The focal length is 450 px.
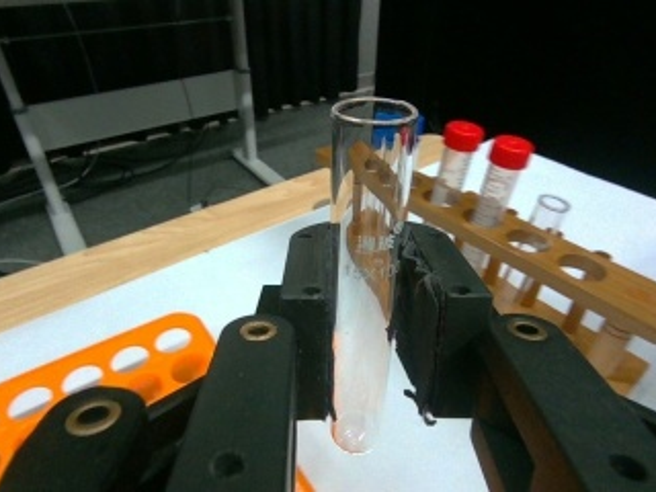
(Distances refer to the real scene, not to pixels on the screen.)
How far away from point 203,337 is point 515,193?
14.02 inches

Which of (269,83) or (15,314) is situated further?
(269,83)

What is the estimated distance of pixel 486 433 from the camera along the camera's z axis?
72 millimetres

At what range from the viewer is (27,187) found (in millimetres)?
1732

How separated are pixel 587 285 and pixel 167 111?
1663 mm

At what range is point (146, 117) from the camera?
158.9 cm

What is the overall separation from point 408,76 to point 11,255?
1370mm

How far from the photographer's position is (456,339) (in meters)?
0.076

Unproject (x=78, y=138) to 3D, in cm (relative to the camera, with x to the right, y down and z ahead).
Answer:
(-84.2, -36.4, 149.1)

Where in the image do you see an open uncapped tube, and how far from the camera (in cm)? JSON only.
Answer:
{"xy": [548, 218], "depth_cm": 23.2}

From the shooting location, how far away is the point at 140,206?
1.634m

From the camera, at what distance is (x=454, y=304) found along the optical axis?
0.240ft

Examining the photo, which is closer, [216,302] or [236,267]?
[216,302]

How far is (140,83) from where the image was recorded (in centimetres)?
179.7

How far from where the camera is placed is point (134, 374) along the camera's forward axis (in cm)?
21.4

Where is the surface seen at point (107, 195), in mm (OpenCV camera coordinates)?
(-838, -191, 1682)

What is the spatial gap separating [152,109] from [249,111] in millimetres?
365

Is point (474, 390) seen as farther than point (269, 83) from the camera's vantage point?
No
